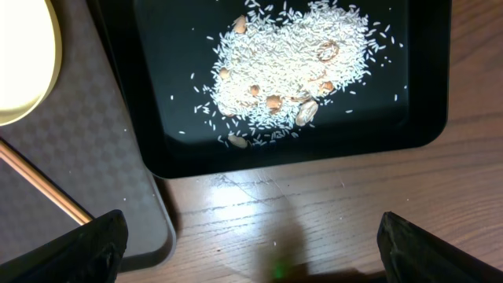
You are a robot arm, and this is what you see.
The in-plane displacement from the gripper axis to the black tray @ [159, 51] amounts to 88 millimeters left and 47 millimeters up.
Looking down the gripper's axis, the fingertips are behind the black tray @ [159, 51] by 190 millimeters.
